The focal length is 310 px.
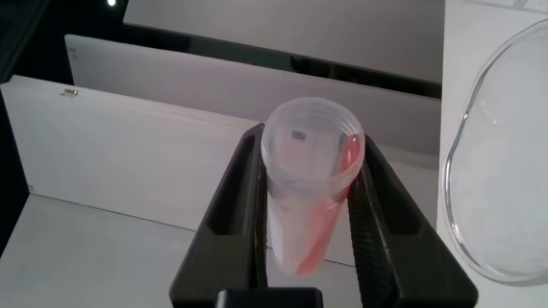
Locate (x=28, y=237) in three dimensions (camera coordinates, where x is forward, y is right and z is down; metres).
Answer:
(1.083, -0.860, 0.293)

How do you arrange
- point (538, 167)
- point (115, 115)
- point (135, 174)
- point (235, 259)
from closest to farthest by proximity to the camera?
point (235, 259) < point (538, 167) < point (115, 115) < point (135, 174)

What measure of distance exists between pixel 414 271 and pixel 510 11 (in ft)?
1.036

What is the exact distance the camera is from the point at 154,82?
43.66 inches

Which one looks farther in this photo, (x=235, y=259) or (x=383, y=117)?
(x=383, y=117)

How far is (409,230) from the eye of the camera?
82 millimetres

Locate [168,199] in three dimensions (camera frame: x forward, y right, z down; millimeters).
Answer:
(1023, -345, 148)

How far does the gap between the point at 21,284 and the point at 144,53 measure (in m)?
0.883

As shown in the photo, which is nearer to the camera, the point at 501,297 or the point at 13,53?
the point at 501,297

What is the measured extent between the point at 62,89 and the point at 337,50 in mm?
1095

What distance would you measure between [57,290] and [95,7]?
5.233 ft

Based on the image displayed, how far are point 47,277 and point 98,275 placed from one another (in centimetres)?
17.6

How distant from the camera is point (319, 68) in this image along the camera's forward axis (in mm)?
1471

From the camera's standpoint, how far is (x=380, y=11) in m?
1.435

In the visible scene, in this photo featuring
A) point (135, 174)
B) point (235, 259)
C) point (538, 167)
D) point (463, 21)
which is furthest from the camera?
point (135, 174)

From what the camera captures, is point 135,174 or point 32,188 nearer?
point 135,174

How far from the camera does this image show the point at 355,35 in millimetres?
1428

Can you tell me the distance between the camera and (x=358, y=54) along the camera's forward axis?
1423 millimetres

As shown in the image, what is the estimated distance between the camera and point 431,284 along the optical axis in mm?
66

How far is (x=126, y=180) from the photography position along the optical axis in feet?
3.346

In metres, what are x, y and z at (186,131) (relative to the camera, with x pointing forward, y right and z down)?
(0.900, -0.252, -0.064)

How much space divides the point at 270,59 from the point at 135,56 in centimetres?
61.5

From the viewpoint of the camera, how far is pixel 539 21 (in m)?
0.233
